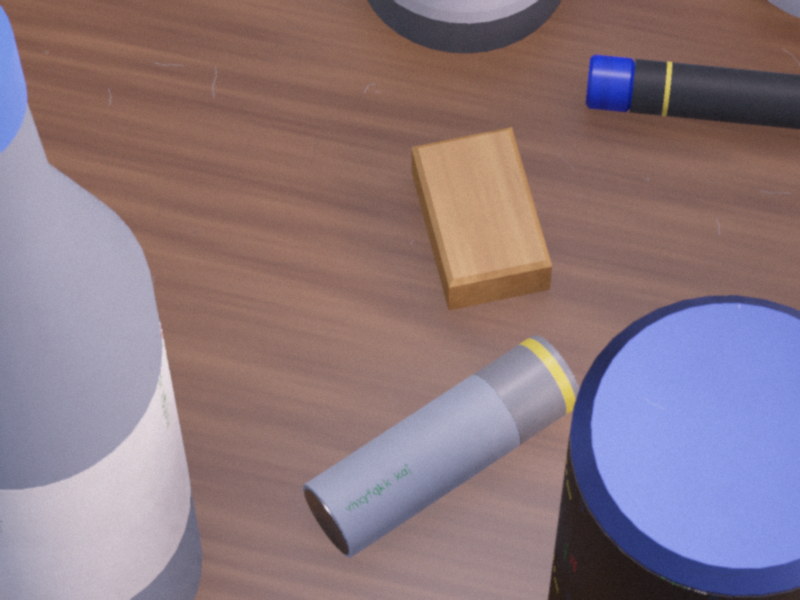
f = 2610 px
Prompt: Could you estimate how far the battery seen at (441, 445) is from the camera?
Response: 63.1 cm.

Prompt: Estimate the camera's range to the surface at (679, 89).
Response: 68.5 cm.

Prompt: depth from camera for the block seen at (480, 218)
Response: 66.5 cm.

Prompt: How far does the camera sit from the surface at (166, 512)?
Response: 57.7 cm.

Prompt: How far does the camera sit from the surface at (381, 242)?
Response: 68.0 cm.

